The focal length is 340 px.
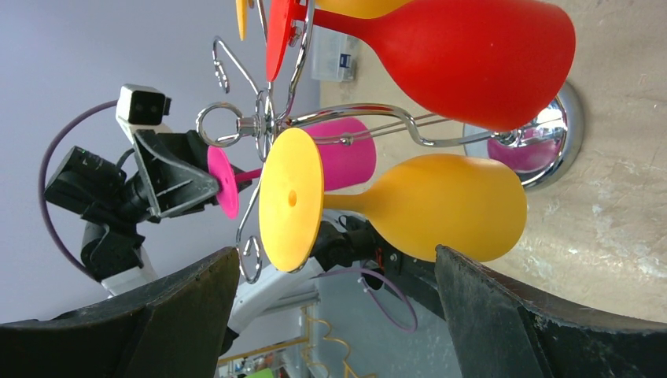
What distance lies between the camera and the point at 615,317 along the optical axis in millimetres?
69

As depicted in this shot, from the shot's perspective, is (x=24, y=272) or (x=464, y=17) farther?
(x=24, y=272)

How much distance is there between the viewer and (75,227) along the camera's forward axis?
0.708 metres

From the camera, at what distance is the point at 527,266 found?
1.389ft

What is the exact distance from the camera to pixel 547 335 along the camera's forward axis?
6.8cm

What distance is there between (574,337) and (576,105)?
37.1 cm

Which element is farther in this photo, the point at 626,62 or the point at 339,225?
the point at 339,225

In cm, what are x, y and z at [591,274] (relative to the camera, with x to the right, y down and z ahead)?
(26.8, 8.6, 36.0)

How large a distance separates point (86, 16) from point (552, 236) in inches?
34.39

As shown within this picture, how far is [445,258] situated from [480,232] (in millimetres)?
106

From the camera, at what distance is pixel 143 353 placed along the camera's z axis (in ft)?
0.247

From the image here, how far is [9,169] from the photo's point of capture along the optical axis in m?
0.643

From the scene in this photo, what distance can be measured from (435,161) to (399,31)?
83 mm

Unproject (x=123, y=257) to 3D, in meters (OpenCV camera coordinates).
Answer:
(-0.284, 0.083, 0.442)

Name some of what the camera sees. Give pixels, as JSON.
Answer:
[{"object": "yellow glass", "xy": [440, 209]}]

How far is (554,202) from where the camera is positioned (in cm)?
38.7

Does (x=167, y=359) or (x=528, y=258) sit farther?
(x=528, y=258)

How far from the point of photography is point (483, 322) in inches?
3.85
